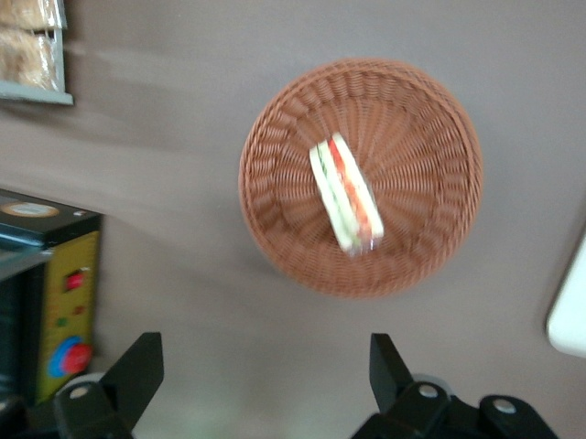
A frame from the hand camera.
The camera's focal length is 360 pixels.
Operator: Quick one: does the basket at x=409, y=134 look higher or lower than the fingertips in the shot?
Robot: higher
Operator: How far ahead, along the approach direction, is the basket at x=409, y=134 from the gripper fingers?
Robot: ~0.311 meters
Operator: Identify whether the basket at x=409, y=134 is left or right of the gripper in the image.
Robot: right
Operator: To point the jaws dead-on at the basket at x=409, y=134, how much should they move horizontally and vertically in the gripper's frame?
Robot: right by 0.160 meters / up by 0.117 meters
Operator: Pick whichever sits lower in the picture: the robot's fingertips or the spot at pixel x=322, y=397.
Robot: the spot at pixel x=322, y=397
